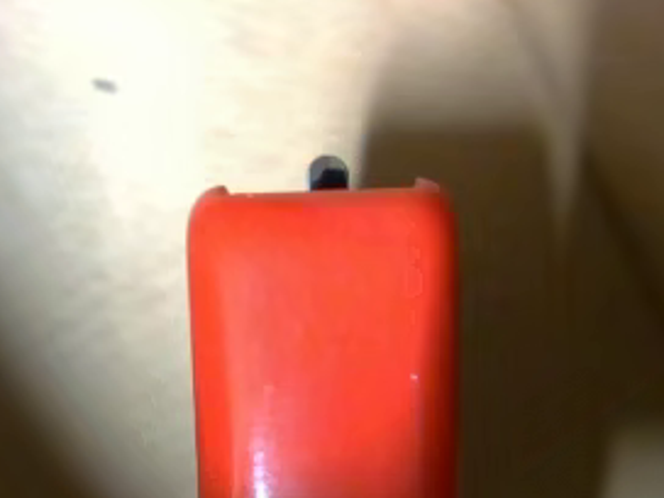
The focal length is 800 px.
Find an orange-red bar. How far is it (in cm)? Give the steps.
Pixel: (321, 267)
Endpoints: (202, 483), (455, 479)
Apparent size = √((455 − 202)² + (483 − 479)²) = 253 px
Physical size ≈ 2.0 cm
Distance from the camera = focal length × physical size / apparent size = 800 × 2.0 / 253 = 6.3 cm
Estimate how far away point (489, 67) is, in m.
0.11
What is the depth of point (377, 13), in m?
0.11
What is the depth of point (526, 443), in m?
0.13
